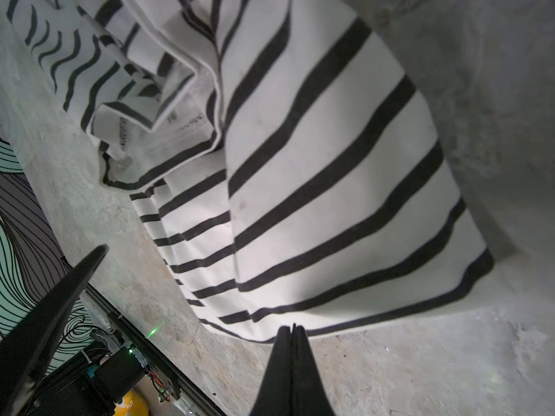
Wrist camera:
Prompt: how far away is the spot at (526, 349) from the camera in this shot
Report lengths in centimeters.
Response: About 8.4 cm.

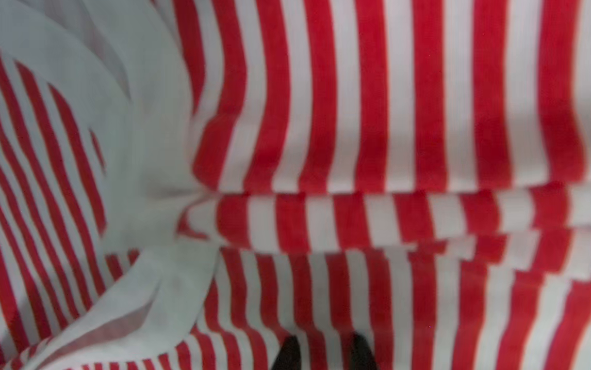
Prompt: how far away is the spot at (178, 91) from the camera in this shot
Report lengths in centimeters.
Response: About 8.2 cm.

